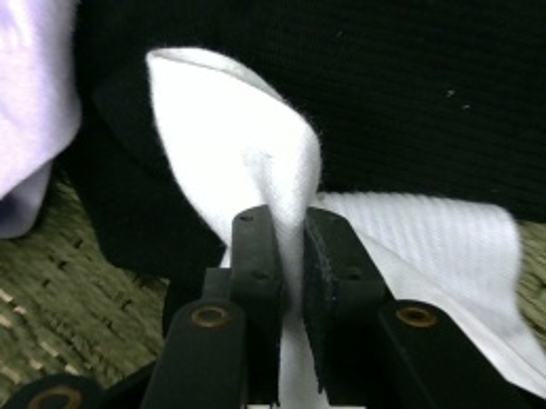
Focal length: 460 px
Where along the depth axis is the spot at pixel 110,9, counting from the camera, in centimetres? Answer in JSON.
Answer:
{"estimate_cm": 13.5}
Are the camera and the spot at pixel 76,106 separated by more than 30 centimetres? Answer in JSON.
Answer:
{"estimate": false}
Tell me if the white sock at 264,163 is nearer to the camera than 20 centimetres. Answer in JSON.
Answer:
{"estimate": true}
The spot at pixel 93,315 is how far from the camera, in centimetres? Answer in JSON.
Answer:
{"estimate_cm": 16.6}
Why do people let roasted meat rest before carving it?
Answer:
Resting helps the meat hold on to its juices when it is cut.
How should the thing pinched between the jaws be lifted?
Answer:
Keep a firm but gentle grip and lift it slowly so it doesn't snag or stretch.
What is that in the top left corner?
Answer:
A piece of pale lavender fabric
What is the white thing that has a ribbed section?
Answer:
Soft knit fabric, likely a sock
